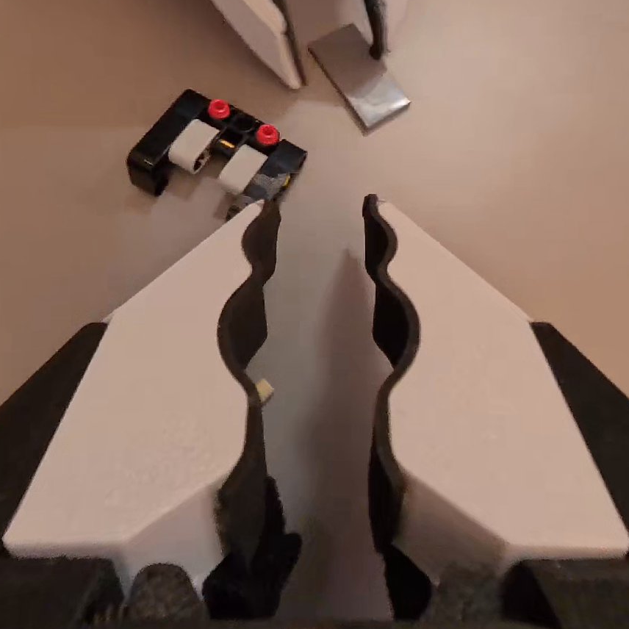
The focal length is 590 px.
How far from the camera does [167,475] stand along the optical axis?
0.237 feet

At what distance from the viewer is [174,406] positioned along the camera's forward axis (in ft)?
0.264

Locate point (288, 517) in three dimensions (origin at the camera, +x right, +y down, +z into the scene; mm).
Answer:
(-7, 51, 159)

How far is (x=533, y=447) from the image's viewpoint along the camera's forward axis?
75 mm

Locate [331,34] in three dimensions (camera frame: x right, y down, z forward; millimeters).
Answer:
(5, -87, 175)

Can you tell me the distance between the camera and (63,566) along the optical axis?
0.064 meters

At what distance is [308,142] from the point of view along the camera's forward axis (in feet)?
0.565

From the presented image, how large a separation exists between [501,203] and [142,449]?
0.131 m

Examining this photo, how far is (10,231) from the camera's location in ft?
0.554

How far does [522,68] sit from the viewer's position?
0.175 meters

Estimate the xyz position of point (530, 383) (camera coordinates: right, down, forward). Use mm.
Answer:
(30, 9, 84)

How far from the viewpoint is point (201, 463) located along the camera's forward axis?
0.241 ft

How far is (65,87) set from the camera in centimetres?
17.4
